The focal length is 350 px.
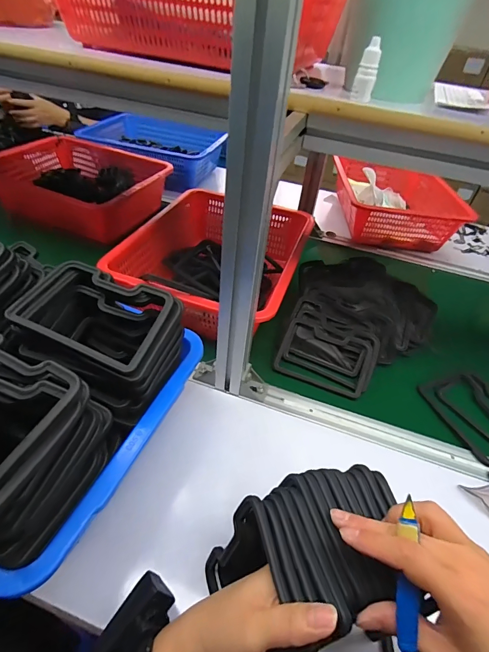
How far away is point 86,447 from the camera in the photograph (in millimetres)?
306

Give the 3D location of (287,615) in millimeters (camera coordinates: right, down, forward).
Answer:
(29, 194, 233)

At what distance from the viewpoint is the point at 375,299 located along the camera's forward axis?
0.59m

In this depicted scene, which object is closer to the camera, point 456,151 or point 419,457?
point 456,151

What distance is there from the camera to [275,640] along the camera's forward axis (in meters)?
0.23

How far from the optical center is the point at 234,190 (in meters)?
0.33

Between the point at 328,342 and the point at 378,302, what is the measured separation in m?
0.11

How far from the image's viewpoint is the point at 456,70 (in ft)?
3.24

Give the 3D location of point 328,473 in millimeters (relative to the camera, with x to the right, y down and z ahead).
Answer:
(77, 135, 320)

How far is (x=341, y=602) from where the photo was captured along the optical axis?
0.821ft

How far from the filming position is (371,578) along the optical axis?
26.3 centimetres

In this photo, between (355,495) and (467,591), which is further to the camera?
(355,495)

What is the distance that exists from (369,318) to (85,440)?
47.2 cm

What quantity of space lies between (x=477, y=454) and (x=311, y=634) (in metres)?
0.40

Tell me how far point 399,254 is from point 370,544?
0.78 m

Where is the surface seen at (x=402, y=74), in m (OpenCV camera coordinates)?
(0.183, -0.292, 0.403)

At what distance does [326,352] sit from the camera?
59.5cm

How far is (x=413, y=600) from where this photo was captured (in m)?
0.24

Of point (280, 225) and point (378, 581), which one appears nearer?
point (378, 581)

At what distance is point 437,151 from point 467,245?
677 mm

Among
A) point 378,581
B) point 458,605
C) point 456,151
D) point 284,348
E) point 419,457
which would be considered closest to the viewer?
point 458,605

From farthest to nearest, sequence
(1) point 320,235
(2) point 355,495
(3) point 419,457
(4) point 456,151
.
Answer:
(1) point 320,235
(3) point 419,457
(4) point 456,151
(2) point 355,495

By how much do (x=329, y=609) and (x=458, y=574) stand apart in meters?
0.09
